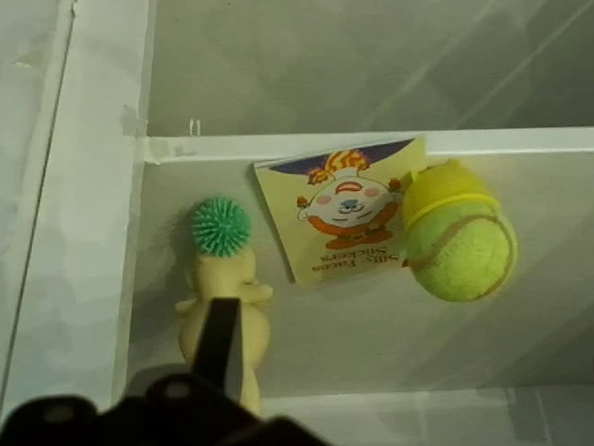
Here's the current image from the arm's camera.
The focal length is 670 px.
camera-to-tennis ball @ (x=465, y=257) distance: 36.8 cm
measured distance the tennis ball @ (x=465, y=257) to pixel (x=271, y=412): 42.2 cm
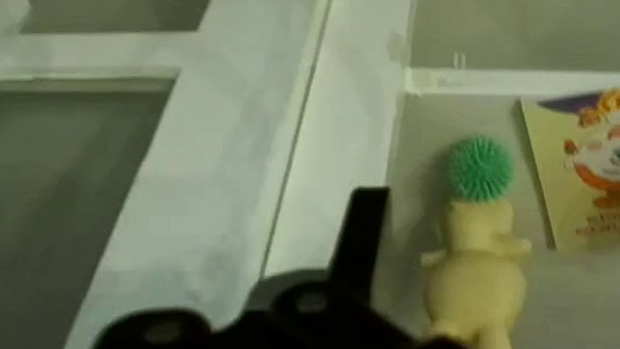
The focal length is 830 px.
camera-to-picture card @ (x=605, y=189) distance: 49.3 cm
measured distance the picture card @ (x=605, y=189) to the green spiky ball @ (x=479, y=167): 9.2 cm
